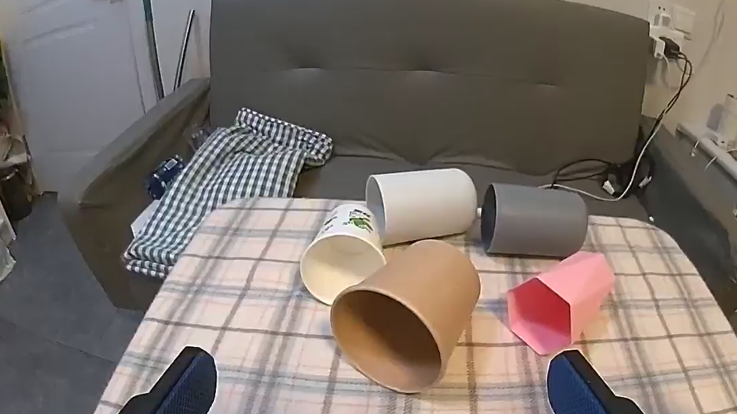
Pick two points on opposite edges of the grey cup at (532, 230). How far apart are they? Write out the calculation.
Physical size ~ 7.0 cm
Edge pixels: (531, 257), (536, 187)
Size in the image = sqrt((536 - 531)**2 + (257 - 187)**2) = 70 px
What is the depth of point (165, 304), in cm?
34.3
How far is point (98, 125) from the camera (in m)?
1.260
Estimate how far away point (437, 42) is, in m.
0.895
